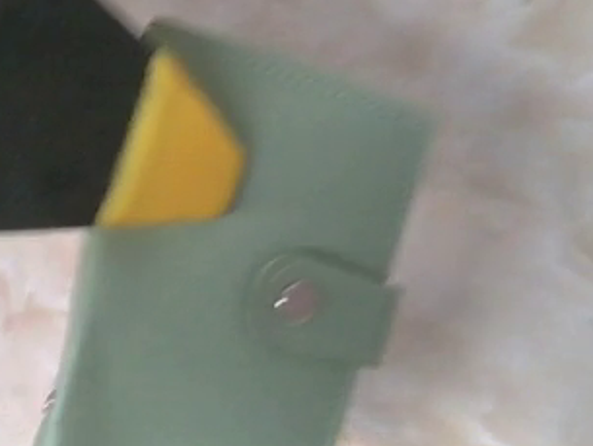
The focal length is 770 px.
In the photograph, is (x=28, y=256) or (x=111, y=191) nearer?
(x=111, y=191)

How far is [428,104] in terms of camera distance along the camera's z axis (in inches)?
11.11

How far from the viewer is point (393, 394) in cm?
24.2

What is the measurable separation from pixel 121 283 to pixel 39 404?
0.458 ft

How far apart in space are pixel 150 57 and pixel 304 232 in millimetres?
59

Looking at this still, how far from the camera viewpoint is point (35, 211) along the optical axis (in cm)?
13.6

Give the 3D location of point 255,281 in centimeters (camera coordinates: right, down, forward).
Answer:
(-1.0, 1.3, 17.8)

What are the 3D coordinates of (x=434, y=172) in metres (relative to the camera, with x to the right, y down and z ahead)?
(0.046, -0.017, 0.270)

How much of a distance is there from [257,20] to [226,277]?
17.9cm

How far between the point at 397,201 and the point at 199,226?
0.050 metres

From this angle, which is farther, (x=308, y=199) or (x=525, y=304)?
(x=525, y=304)

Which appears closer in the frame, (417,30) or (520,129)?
(520,129)

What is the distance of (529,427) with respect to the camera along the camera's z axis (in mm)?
227

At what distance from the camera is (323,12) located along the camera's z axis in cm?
31.5

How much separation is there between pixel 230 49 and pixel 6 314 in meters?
0.185

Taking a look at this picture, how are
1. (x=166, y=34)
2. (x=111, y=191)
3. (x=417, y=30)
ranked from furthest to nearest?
(x=417, y=30), (x=166, y=34), (x=111, y=191)

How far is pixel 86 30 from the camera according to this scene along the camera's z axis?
0.451 ft

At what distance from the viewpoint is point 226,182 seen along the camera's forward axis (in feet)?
0.561

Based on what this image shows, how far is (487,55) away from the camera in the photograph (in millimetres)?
283

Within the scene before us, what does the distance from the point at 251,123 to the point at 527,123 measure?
127 millimetres

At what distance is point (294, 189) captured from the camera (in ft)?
0.591

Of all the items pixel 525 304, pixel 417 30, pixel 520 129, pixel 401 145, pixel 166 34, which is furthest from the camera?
pixel 417 30

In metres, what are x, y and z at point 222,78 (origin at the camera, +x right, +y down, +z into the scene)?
(-0.017, -0.032, 0.171)
